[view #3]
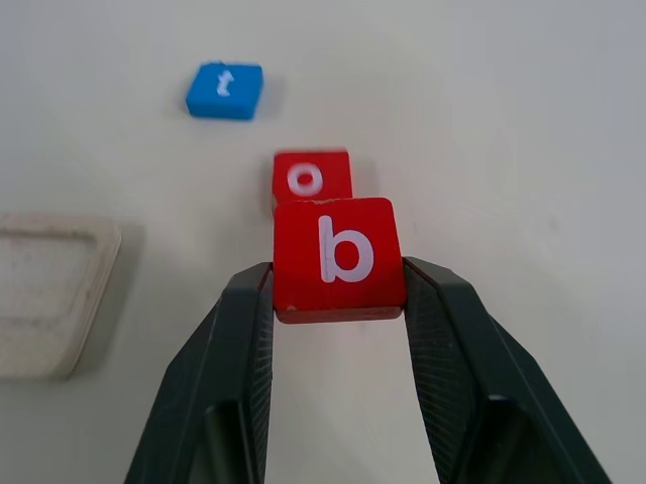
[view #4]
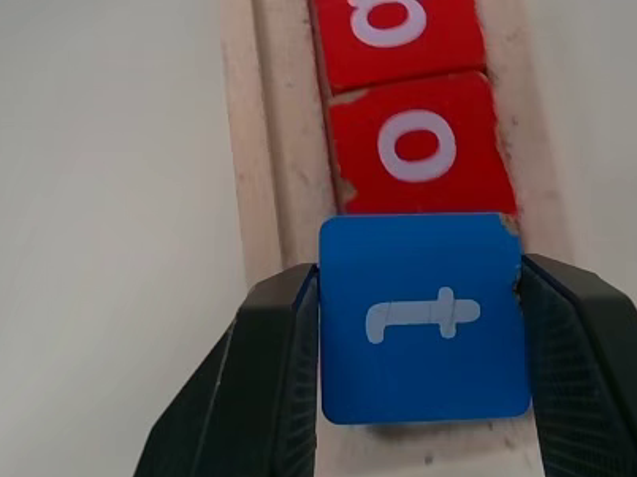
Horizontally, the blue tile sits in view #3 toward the left.
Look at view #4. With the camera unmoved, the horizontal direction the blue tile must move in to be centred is left.
